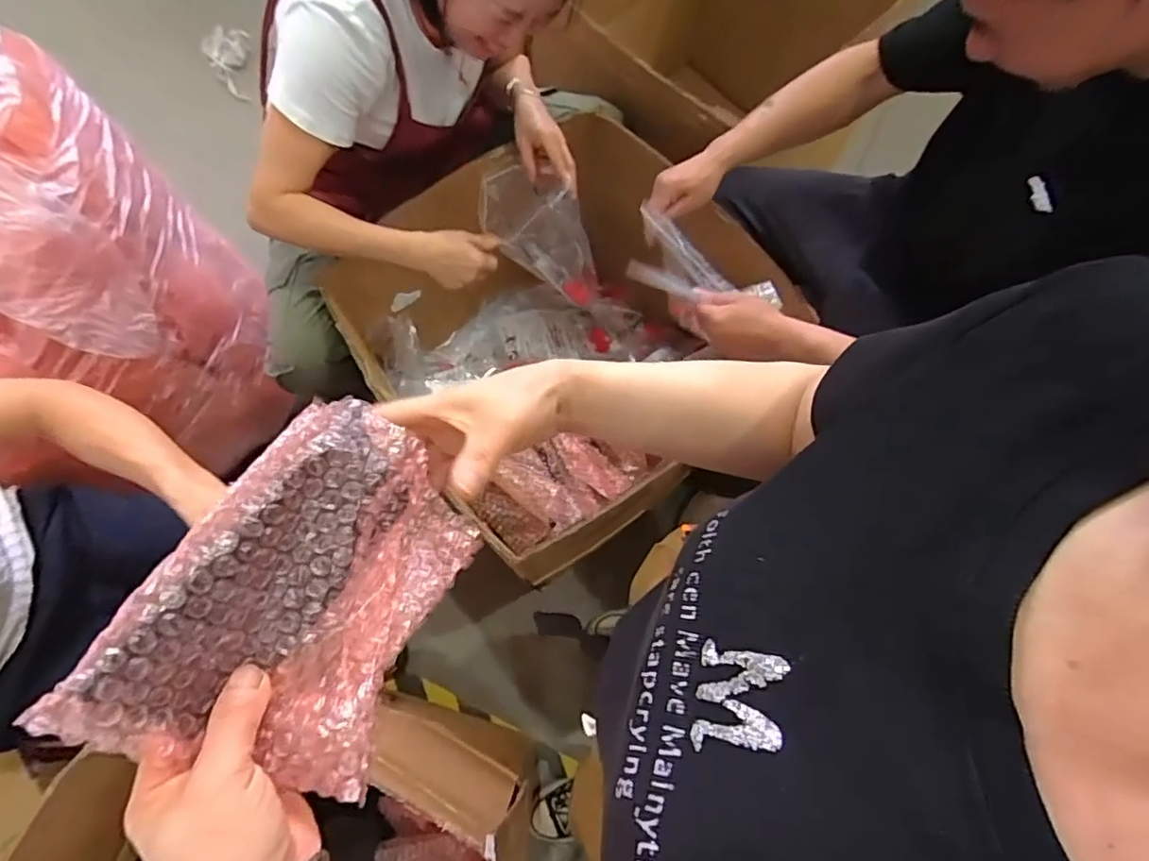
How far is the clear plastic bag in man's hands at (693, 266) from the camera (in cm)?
79.9
